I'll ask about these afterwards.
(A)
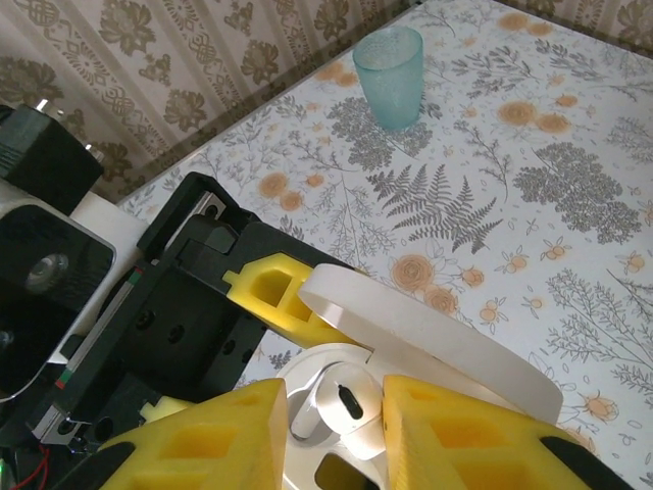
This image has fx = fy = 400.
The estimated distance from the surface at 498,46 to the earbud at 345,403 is 58.1 cm.
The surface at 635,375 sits 30.4 cm from the camera.
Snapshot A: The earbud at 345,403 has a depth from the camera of 9.8 cm.
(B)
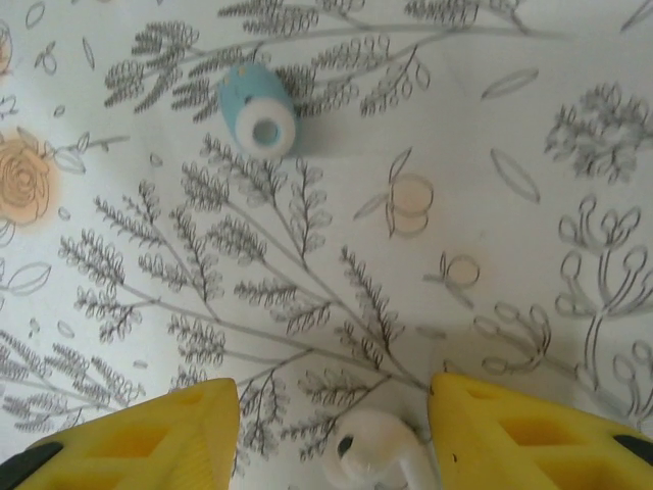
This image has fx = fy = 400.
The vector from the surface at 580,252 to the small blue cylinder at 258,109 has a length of 7.1 cm.
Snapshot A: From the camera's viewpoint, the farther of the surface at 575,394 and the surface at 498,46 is the surface at 498,46.
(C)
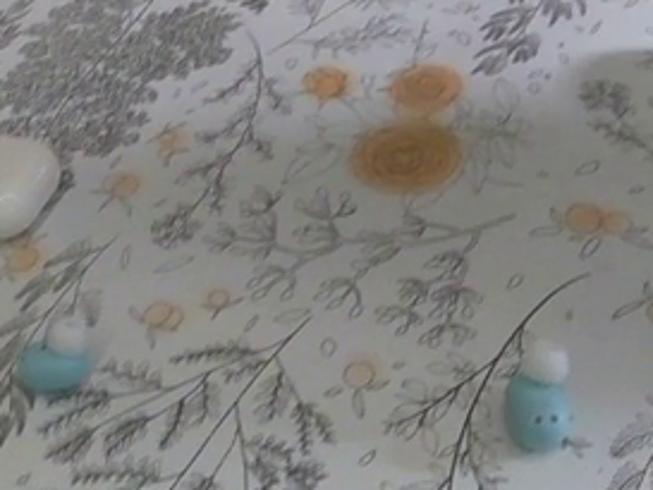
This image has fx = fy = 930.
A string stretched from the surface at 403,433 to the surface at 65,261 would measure 13.4 cm.
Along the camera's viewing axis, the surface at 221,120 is 37.0 cm out.
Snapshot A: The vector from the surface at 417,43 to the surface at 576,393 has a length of 37.1 cm.
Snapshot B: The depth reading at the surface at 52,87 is 11.5 cm.
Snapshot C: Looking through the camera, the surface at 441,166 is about 33.9 cm away.
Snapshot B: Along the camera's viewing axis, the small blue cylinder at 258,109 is 7.8 cm out.
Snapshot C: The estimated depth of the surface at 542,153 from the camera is 33.9 cm.
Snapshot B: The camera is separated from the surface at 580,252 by 8.1 cm.
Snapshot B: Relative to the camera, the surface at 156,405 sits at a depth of 7.6 cm.
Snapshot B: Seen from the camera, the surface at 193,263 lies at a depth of 10.8 cm.
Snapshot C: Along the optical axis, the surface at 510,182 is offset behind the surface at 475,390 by 5.7 cm.
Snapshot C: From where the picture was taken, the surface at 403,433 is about 26.5 cm away.
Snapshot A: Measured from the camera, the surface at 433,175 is 45.2 cm away.
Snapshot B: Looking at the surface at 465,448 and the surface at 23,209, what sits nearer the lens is the surface at 465,448.
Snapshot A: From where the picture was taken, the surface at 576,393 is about 30.7 cm away.
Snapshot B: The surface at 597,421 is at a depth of 6.7 cm.
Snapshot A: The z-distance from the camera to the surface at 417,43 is 43.1 cm.
